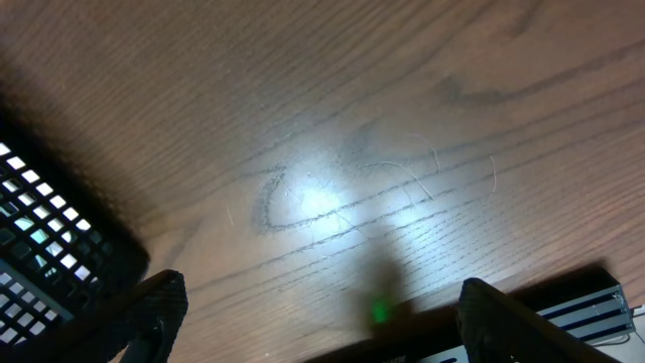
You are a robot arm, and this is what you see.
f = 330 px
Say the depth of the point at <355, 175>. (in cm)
about 24.4 cm
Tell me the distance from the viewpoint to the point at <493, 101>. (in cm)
about 21.4 cm
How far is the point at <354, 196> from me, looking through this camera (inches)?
about 9.9 in
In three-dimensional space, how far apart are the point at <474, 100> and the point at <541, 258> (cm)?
about 15.1 cm
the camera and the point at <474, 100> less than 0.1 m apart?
nope
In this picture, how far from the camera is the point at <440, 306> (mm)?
about 295 mm
